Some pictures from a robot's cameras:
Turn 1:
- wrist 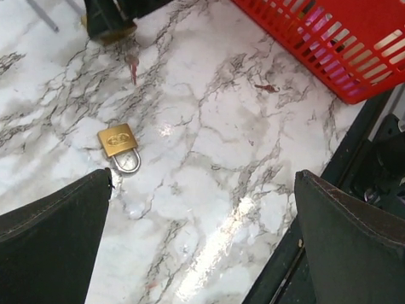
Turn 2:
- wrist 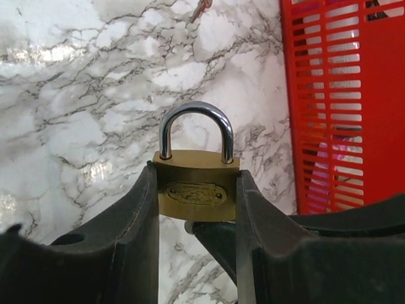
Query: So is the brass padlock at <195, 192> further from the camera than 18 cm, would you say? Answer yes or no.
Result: No.
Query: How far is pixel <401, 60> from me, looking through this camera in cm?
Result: The camera is 36.5 cm from pixel <401, 60>.
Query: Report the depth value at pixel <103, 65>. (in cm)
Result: Its depth is about 25.9 cm.
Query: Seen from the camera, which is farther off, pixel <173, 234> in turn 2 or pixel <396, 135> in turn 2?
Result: Pixel <396, 135> in turn 2, it's more distant.
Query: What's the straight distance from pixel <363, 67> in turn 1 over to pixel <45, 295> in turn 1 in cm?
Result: Straight line: 51.2 cm.
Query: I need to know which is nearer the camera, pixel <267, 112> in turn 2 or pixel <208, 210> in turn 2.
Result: Looks like pixel <208, 210> in turn 2.
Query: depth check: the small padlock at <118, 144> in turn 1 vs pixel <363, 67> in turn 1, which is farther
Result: Pixel <363, 67> in turn 1 is deeper.
